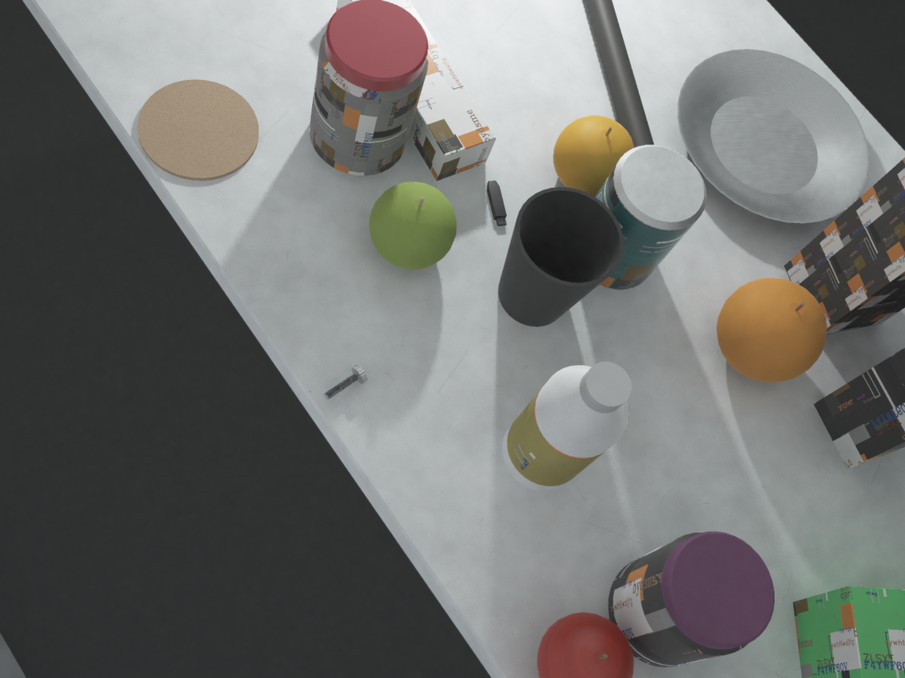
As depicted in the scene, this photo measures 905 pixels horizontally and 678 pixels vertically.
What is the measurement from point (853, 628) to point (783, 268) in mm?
327

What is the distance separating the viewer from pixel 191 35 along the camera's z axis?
82.6 centimetres

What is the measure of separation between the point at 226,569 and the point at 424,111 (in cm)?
83.0

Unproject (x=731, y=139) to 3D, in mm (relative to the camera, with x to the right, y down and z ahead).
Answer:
(257, -184, 899)

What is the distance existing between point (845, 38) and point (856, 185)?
4.469 feet

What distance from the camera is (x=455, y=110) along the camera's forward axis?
804mm

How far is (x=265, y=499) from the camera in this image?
142.8 centimetres

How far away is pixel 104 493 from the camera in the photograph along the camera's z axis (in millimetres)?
1385

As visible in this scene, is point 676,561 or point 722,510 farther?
point 722,510

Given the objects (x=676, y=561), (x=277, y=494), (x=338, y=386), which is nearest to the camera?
(x=676, y=561)

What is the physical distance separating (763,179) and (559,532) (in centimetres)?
39.1

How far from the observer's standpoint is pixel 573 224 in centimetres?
75.0

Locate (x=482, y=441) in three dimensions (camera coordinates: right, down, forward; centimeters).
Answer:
(2.2, 7.7, 73.5)

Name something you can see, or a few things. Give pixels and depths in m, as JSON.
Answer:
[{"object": "plug", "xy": [496, 203], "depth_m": 0.814}, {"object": "bolt", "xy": [348, 382], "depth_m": 0.721}]

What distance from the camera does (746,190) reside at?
87.3cm

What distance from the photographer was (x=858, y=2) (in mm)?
2120

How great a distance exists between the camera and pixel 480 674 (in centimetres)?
139.4

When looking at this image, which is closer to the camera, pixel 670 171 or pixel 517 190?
pixel 670 171
